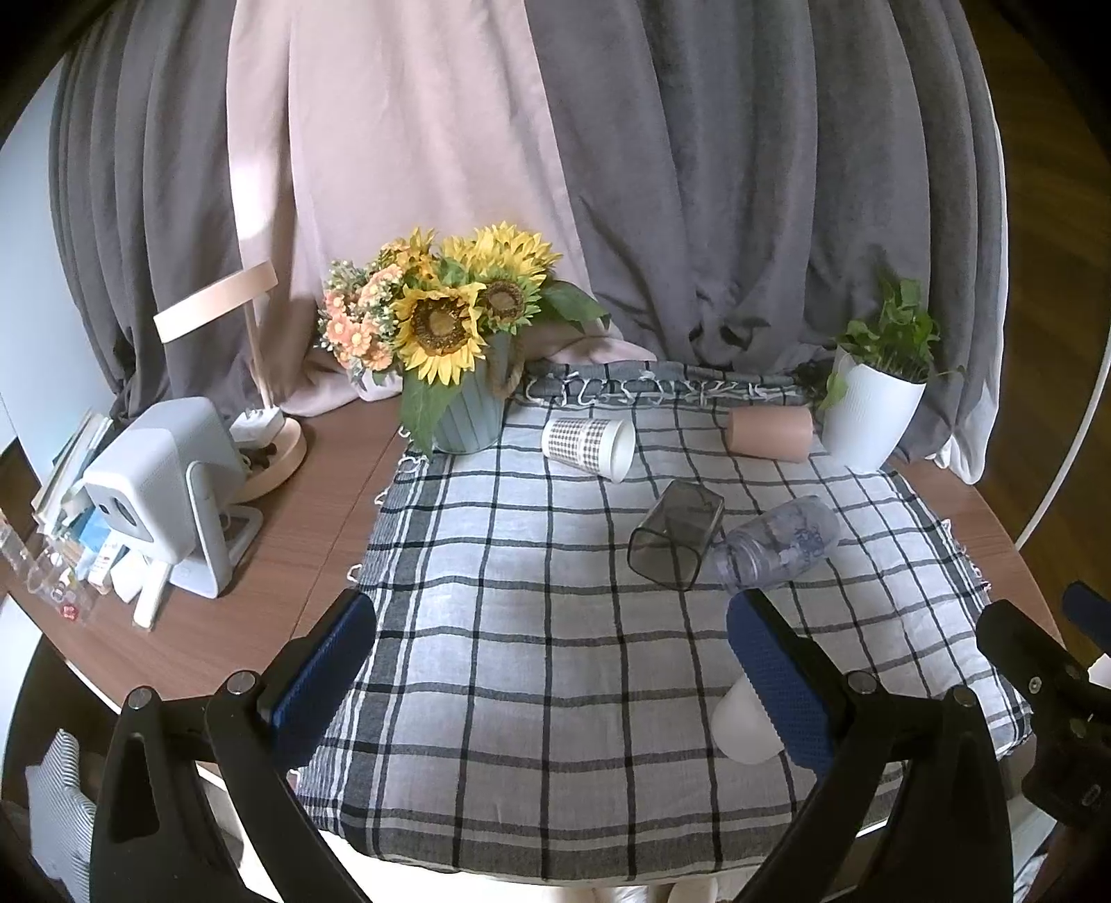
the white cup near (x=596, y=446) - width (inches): 2.3
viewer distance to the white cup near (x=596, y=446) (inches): 17.8
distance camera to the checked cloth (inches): 10.9
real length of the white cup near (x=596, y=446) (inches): 4.3
